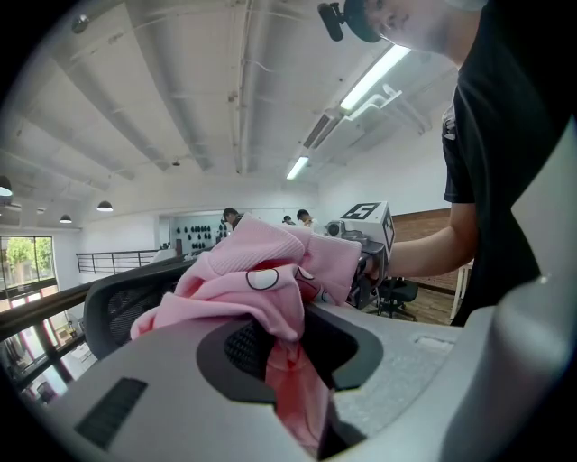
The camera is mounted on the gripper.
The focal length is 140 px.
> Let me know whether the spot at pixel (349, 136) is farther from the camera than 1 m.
Yes.
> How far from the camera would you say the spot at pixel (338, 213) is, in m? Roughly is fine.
The spot at pixel (338, 213) lies at roughly 4.21 m from the camera.
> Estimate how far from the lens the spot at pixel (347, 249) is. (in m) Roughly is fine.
The distance from the camera to the spot at pixel (347, 249) is 0.10 m.
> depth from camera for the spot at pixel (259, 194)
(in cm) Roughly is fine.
Seen from the camera, the spot at pixel (259, 194) lies at a depth of 466 cm.
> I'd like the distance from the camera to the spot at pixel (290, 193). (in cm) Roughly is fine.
The spot at pixel (290, 193) has a depth from the camera of 497 cm.
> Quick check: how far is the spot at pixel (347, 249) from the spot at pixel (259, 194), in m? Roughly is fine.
The spot at pixel (259, 194) lies at a distance from the spot at pixel (347, 249) of about 4.88 m.
